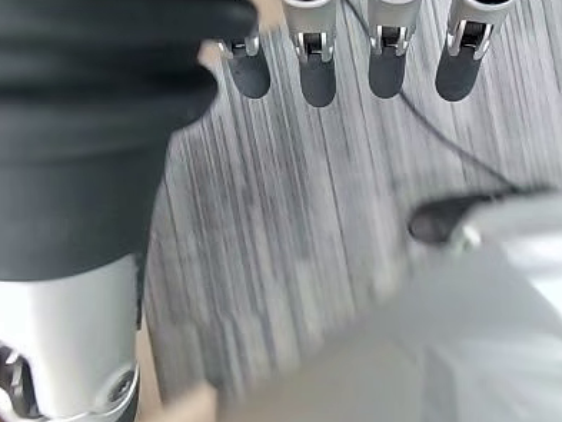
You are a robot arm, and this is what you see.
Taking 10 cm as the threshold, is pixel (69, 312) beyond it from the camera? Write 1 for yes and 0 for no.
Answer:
0
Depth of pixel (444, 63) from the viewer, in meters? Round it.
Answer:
0.16 m
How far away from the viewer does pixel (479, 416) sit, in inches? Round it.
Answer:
7 in
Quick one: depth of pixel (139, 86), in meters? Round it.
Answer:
0.05 m
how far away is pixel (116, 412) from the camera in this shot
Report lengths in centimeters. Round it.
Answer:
8 cm
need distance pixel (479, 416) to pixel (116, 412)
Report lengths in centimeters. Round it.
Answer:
16 cm
